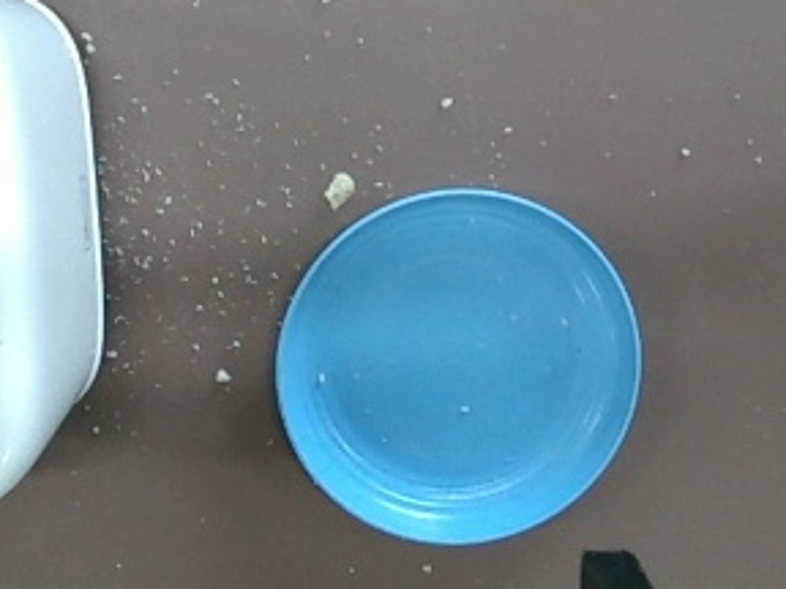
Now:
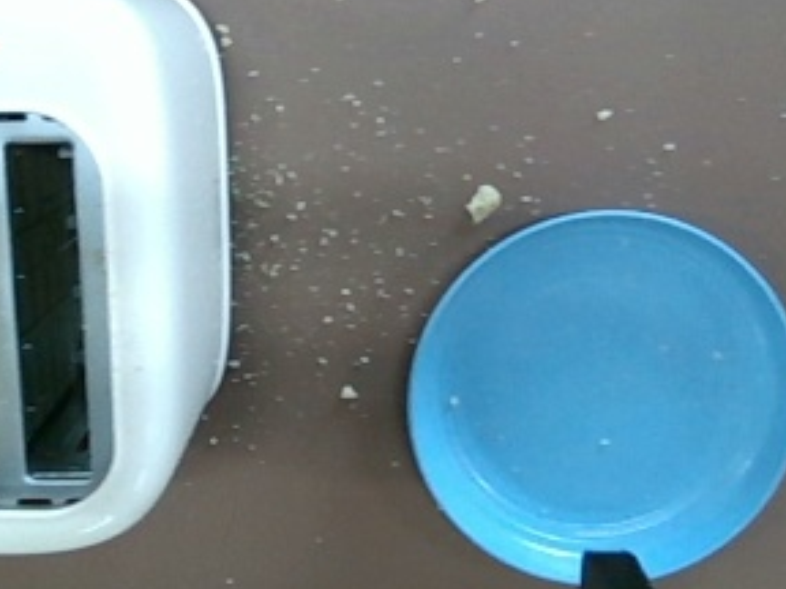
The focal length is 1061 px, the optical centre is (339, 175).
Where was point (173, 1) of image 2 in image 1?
[34, 10]
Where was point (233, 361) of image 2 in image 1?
[110, 351]
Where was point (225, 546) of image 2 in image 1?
[112, 532]
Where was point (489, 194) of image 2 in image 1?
[344, 182]
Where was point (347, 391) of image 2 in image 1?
[222, 374]
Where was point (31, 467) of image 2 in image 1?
out of view
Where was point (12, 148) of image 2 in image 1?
out of view
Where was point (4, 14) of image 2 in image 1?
out of view
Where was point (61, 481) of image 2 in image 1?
out of view
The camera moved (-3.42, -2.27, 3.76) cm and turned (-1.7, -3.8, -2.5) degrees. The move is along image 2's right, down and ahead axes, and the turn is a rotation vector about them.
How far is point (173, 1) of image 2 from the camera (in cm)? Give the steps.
In image 1: (34, 10)
Lens distortion: small
With the camera's turn undone = (34, 10) rotated by (1.7, 3.8, 2.5) degrees = (116, -31)
Shift in x = 116 - 173 = -57 px
Pixels from centre = 116 - 339 = -223 px
Depth = (focal length * move right - pixels from centre * move ahead) / shift = (1061 * (-3.42) - (-223) * 3.76) / (-57) = (-3628.62 - (-838.48)) / (-57) = -2790.14 / (-57) = 48.9 cm
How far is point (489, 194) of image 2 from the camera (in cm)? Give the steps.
In image 1: (344, 182)
Lens distortion: small
With the camera's turn undone = (344, 182) rotated by (1.7, 3.8, 2.5) degrees = (415, 152)
Shift in x = 415 - 489 = -74 px
Pixels from centre = 415 - 339 = 76 px
Depth = (focal length * move right - pixels from centre * move ahead) / shift = (1061 * (-3.42) - 76 * 3.76) / (-74) = (-3628.62 - 285.76) / (-74) = -3914.38 / (-74) = 52.9 cm
